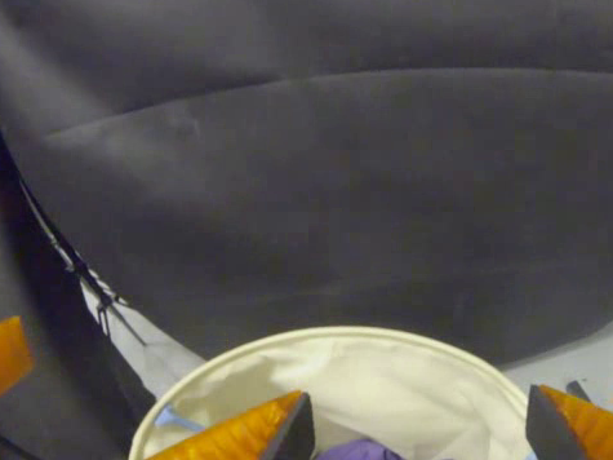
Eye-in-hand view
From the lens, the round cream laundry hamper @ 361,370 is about 38.7 cm away.
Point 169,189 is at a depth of 53.2 cm.
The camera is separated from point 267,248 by 57.6 cm.
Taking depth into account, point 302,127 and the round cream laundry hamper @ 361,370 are 31.3 cm apart.
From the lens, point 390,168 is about 49.3 cm away.
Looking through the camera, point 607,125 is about 41.3 cm away.
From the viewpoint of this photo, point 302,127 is 47.6 cm away.
